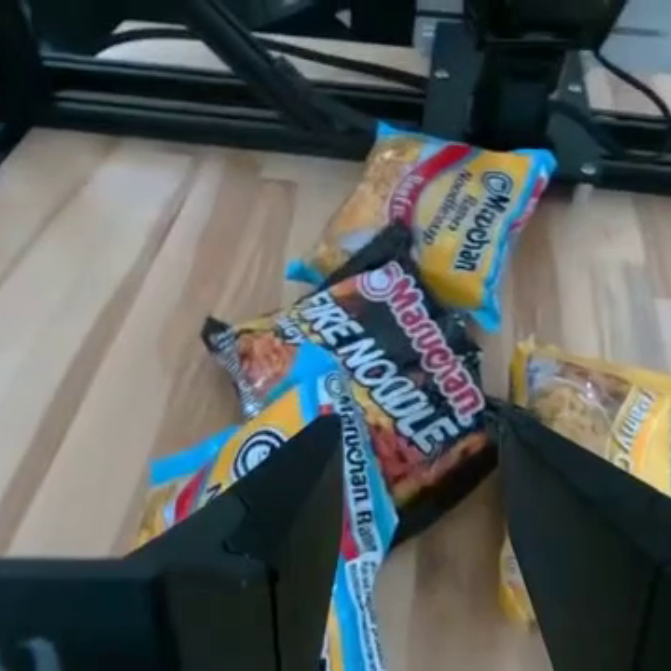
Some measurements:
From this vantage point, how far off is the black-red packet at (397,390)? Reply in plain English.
Roughly 10.4 inches.

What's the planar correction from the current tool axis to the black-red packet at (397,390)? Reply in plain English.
It's 0.1 inches left and 2.3 inches down.

